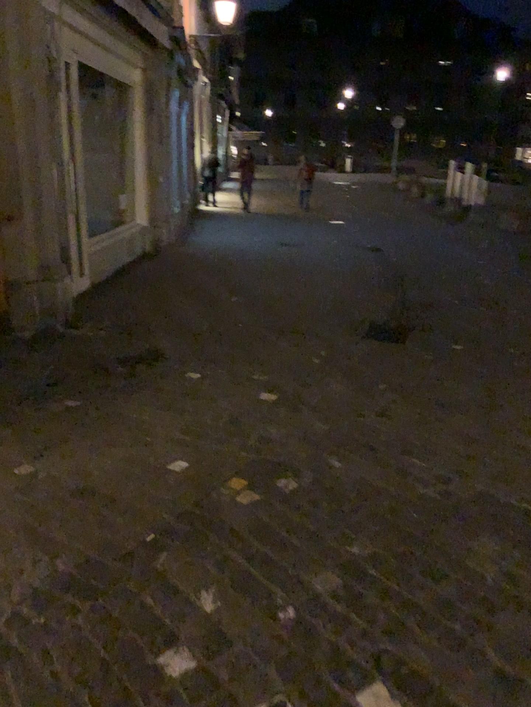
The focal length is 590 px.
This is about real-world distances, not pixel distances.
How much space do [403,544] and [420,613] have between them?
36 cm

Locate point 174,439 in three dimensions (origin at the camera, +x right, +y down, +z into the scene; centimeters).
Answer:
(-46, 47, 297)

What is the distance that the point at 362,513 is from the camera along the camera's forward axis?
2.33 meters

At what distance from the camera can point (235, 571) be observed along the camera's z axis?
1.96 m

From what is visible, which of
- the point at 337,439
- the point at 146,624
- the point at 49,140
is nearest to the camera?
the point at 146,624

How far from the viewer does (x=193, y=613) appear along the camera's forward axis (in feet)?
5.77

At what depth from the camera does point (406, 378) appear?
13.2ft

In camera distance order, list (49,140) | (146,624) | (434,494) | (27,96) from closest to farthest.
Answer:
(146,624) → (434,494) → (27,96) → (49,140)

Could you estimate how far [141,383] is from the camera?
12.2ft

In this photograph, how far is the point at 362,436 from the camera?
10.1ft

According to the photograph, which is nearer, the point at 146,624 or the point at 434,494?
the point at 146,624

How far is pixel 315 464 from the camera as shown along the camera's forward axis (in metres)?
2.75

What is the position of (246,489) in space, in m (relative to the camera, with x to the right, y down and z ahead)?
(-0.08, 0.61, 2.50)

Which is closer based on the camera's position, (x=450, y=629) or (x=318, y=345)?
(x=450, y=629)

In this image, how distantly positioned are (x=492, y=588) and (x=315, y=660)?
2.28 ft

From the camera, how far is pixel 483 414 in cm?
341

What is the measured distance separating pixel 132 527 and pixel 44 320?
307 centimetres

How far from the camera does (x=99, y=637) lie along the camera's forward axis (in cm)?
165

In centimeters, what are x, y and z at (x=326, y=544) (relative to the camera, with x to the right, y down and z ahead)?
(22, 72, 213)

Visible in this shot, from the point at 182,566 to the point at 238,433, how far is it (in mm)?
1135

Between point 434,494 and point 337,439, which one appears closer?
point 434,494

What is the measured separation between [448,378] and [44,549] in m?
2.89

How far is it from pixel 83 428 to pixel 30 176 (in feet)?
8.02
